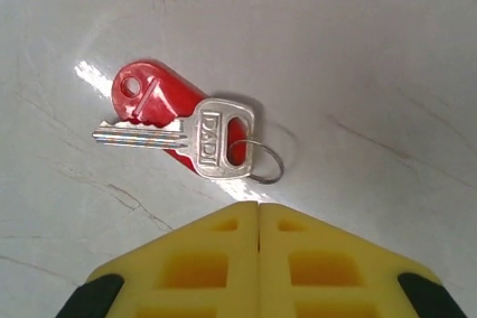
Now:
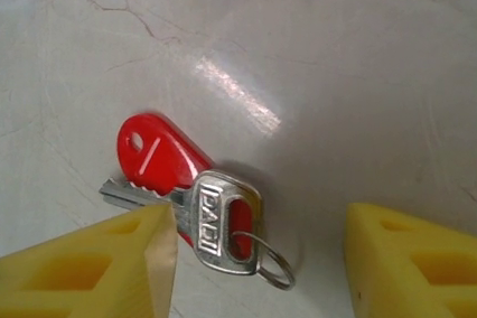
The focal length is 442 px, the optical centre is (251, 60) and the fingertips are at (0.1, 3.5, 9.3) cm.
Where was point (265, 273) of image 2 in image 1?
[253, 176]
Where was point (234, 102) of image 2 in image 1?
[225, 44]
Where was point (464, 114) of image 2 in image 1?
[396, 38]
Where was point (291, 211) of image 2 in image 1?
[275, 122]
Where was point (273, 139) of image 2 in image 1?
[259, 70]
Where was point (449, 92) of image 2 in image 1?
[386, 24]
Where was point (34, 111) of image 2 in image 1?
[9, 72]
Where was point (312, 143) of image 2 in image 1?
[291, 69]
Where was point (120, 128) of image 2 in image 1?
[114, 77]
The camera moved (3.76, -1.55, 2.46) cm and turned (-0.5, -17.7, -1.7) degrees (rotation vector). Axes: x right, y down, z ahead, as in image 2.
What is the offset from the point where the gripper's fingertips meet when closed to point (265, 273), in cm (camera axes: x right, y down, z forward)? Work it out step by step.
Match in image 1: (253, 176)
Lens distortion: small
Corrected for the turn = (253, 176) rotated by (0.5, 17.7, 1.7) degrees = (390, 180)
Shift in x = 390 - 265 = 125 px
Pixels from centre = 390 - 251 = 139 px
Depth = (focal length * move right - pixels from centre * move ahead) / shift = (442 * 3.76 - 139 * 2.46) / 125 = (1661.92 - 341.94) / 125 = 1319.98 / 125 = 10.6 cm
Right of the camera = (x - centre x) * depth / focal length = (265 - 251) * 10.6 / 442 = 0.3 cm
Down from the camera = (y - centre y) * depth / focal length = (273 - 60) * 10.6 / 442 = 5.1 cm
From the fingertips = (right, down, depth) - fingertips = (0.3, 5.1, 10.6) - (0.1, 3.5, 9.3) = (0.2, 1.6, 1.3) cm
Between the fingers? no
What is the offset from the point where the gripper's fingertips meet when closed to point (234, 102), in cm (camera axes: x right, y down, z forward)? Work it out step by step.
Match in image 1: (225, 44)
Lens distortion: small
Corrected for the turn = (225, 44) rotated by (0.5, 17.7, 1.7) degrees = (365, 41)
Shift in x = 365 - 234 = 131 px
Pixels from centre = 365 - 251 = 114 px
Depth = (focal length * move right - pixels from centre * move ahead) / shift = (442 * 3.76 - 114 * 2.46) / 131 = (1661.92 - 280.44) / 131 = 1381.48 / 131 = 10.5 cm
Right of the camera = (x - centre x) * depth / focal length = (234 - 251) * 10.5 / 442 = -0.4 cm
Down from the camera = (y - centre y) * depth / focal length = (102 - 60) * 10.5 / 442 = 1.0 cm
From the fingertips = (right, down, depth) - fingertips = (-0.4, 1.0, 10.5) - (0.1, 3.5, 9.3) = (-0.5, -2.5, 1.2) cm
Between the fingers? no
